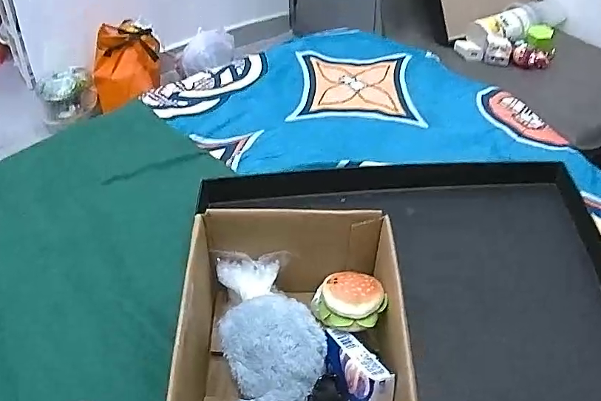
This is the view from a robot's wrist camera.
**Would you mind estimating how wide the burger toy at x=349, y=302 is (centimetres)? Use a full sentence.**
From the image, the width of the burger toy at x=349, y=302 is estimated at 5.0 centimetres.

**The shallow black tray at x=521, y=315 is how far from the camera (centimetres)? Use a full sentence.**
Seen from the camera, the shallow black tray at x=521, y=315 lies at a depth of 46.5 centimetres.

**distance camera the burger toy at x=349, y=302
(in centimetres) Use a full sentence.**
Seen from the camera, the burger toy at x=349, y=302 lies at a depth of 39.0 centimetres.

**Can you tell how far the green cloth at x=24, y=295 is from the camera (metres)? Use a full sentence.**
Seen from the camera, the green cloth at x=24, y=295 lies at a depth of 0.520 metres.

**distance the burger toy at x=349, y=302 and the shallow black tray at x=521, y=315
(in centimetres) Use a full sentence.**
The burger toy at x=349, y=302 and the shallow black tray at x=521, y=315 sit about 18.5 centimetres from each other.

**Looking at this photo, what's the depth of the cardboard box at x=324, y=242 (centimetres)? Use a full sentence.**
The cardboard box at x=324, y=242 appears at a camera distance of 44.0 centimetres.

